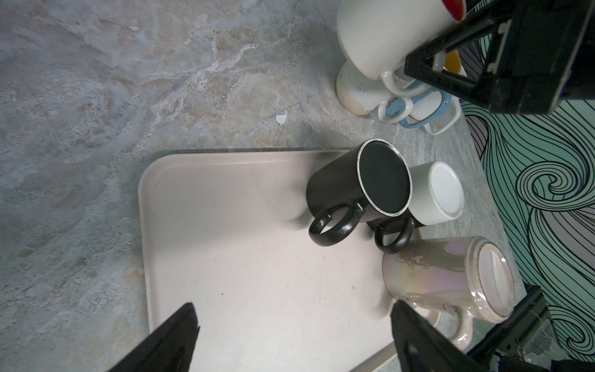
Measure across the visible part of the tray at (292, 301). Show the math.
Physical size ~ 29.4 cm
Edge pixels: (144, 265), (381, 259)
Apparent size = sqrt((381 - 144)**2 + (265 - 259)**2) = 237 px
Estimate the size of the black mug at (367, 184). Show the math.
Physical size ~ 12.2 cm
Edge pixels: (310, 210), (407, 167)
Apparent size = sqrt((407 - 310)**2 + (210 - 167)**2) = 106 px
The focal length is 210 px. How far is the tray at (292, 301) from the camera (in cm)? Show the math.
Depth = focal length * physical size / apparent size = 210 * 29.4 / 237 = 26.1 cm
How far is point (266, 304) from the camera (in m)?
0.228
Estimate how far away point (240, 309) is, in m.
0.216
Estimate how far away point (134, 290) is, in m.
0.184
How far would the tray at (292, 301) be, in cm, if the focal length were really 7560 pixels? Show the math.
Depth = focal length * physical size / apparent size = 7560 * 29.4 / 237 = 937.8 cm
